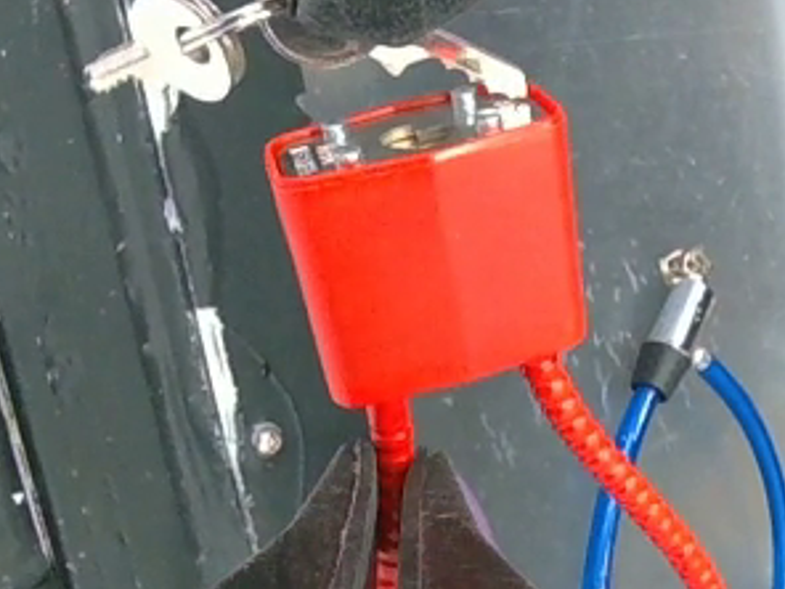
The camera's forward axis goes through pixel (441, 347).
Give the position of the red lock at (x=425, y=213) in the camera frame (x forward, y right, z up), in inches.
(4.4, -0.1, 0.6)
